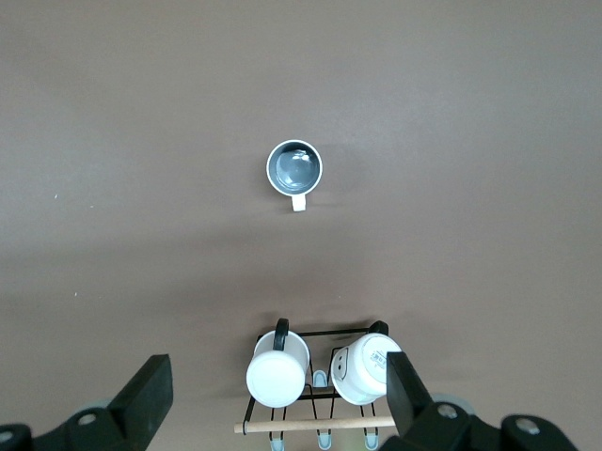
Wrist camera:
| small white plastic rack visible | nope |
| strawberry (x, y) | not in this picture |
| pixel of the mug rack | (316, 380) |
